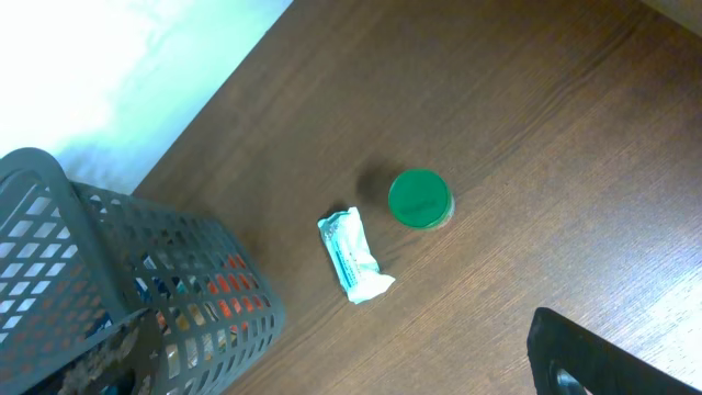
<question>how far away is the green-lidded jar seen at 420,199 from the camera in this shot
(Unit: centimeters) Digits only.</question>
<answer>38.9</answer>
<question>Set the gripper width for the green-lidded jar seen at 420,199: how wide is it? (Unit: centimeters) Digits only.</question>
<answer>7.0</answer>
